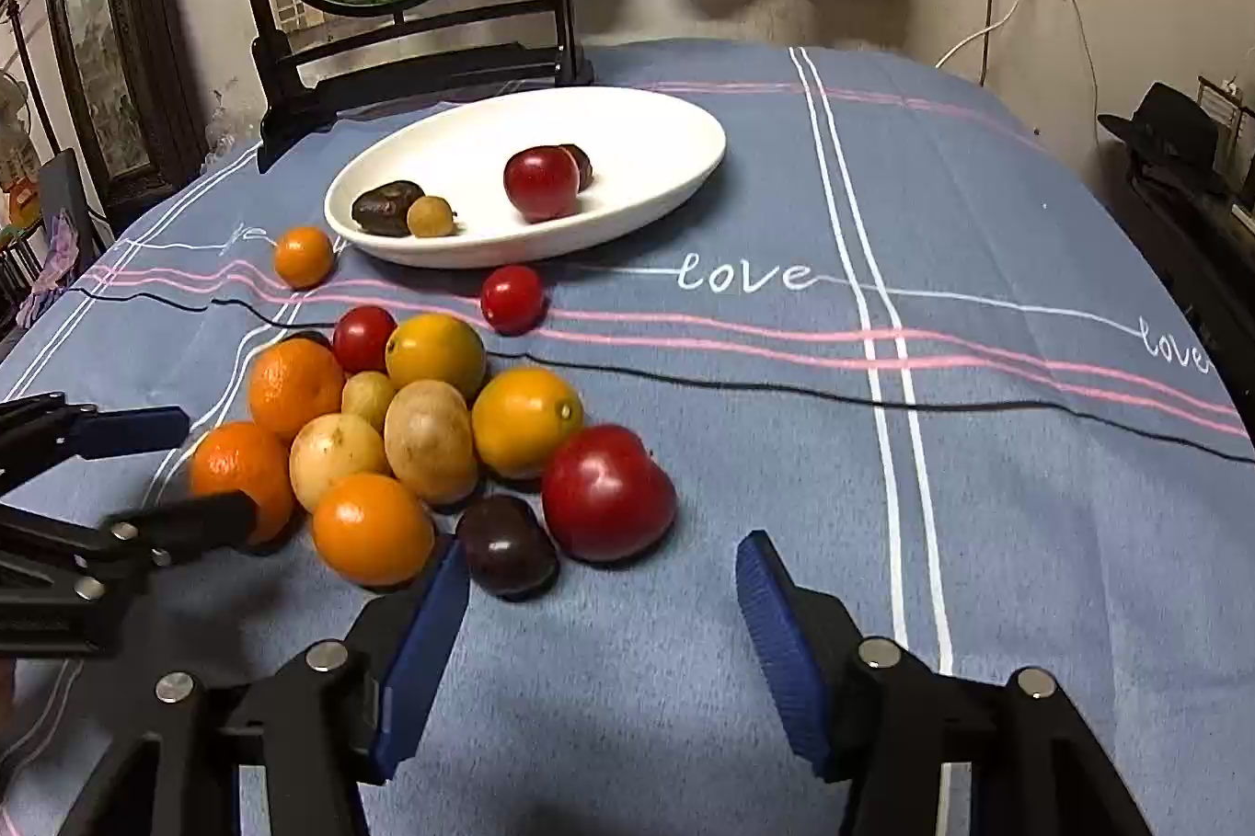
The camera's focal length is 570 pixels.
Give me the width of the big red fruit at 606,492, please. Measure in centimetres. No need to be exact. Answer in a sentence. To fit around the big red fruit at 606,492, the fingers should spread 4 centimetres.
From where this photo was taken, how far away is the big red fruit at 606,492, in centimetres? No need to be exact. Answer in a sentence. Relative to the camera, the big red fruit at 606,492 sits at a depth of 15 centimetres.
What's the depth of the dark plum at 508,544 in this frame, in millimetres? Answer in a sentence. The dark plum at 508,544 lies at roughly 154 millimetres from the camera.
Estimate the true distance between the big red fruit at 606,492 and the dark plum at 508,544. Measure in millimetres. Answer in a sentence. Going straight from the big red fruit at 606,492 to the dark plum at 508,544 covers 32 millimetres.
